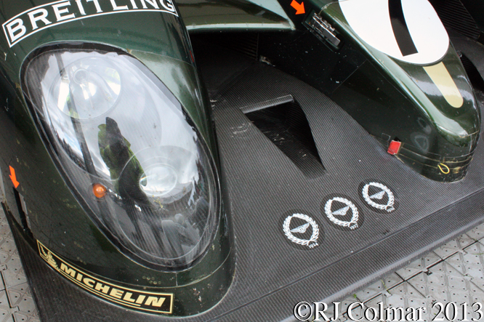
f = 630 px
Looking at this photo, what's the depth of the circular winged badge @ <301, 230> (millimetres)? 1649 millimetres
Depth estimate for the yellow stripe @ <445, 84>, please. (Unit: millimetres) 1831 millimetres
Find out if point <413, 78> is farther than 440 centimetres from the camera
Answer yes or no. no
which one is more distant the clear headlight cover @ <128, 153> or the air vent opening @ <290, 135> the air vent opening
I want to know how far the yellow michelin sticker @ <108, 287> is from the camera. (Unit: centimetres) 142.4 centimetres
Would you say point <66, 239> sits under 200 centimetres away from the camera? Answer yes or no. yes
